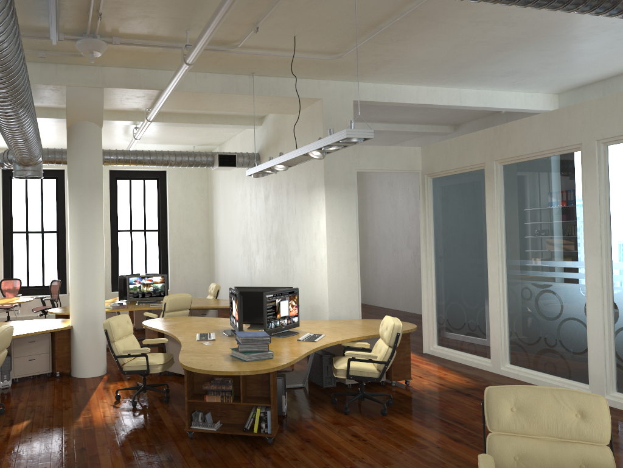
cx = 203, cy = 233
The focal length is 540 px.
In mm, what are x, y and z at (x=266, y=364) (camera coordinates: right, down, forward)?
(592, 1225, 5066)

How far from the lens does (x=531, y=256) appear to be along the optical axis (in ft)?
22.9

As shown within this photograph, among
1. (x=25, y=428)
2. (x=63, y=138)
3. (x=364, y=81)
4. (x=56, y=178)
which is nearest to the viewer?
(x=25, y=428)

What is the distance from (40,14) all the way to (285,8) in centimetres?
269

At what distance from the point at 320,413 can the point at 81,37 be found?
516cm

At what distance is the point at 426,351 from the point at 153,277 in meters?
5.14

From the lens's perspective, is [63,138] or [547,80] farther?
[63,138]

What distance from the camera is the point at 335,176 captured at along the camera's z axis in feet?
28.1

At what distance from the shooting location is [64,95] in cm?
805

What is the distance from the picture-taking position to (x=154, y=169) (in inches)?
584

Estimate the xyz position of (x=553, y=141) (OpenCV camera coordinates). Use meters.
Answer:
(4.26, -1.13, 6.56)

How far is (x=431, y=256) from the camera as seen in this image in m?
8.83

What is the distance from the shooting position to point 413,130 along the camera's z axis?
12042 millimetres

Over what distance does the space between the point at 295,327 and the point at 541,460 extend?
401cm

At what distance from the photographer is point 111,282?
1445 cm

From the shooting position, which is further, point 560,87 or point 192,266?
point 192,266

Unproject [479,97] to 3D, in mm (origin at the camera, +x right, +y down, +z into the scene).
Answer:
(4756, -2343, 9297)

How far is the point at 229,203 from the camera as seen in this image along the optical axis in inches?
524

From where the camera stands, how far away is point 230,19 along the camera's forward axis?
615cm

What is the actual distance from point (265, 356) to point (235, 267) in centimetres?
769

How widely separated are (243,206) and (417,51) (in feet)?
18.6

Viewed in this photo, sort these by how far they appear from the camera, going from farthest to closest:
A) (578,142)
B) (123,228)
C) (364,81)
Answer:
(123,228) → (364,81) → (578,142)
